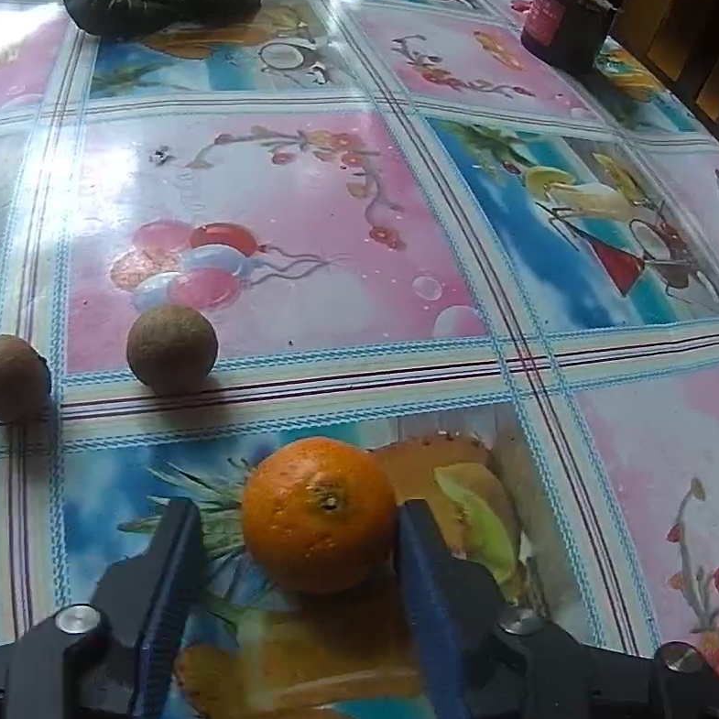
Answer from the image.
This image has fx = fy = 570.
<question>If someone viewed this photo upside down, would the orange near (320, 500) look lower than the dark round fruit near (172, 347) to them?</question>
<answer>no</answer>
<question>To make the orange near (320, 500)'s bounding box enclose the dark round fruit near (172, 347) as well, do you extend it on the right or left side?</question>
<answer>left</answer>
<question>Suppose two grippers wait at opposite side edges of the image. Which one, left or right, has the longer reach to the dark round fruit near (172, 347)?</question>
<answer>right</answer>
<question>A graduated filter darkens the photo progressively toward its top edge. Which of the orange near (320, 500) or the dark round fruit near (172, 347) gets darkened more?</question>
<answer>the dark round fruit</answer>
